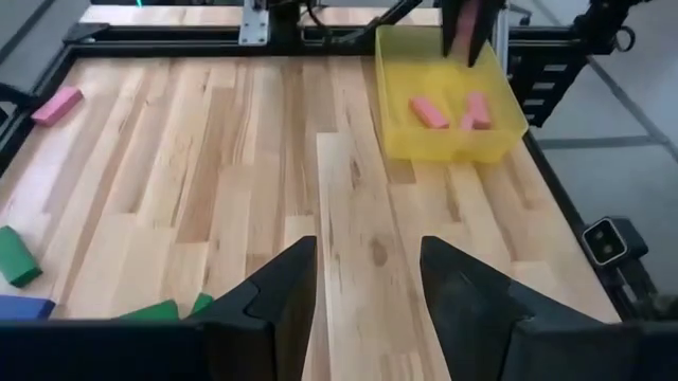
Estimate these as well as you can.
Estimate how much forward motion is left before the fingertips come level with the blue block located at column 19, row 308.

Around 17.5 centimetres.

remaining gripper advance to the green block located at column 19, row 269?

Around 20.7 centimetres.

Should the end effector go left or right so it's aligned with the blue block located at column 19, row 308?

Left.

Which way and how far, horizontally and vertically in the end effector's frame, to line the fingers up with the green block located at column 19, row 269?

34.5 centimetres to the left, 13.9 centimetres down.

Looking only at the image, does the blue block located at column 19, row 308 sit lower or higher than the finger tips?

Lower.

